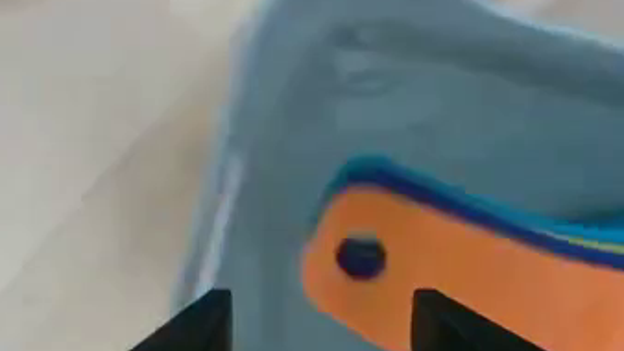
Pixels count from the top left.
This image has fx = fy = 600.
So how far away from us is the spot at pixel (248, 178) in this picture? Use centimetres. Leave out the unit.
17.4
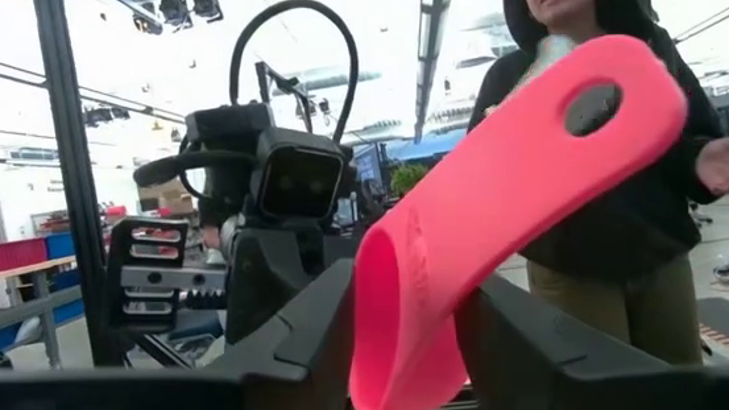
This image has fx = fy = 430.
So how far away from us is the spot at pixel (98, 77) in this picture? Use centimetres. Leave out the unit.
378.0
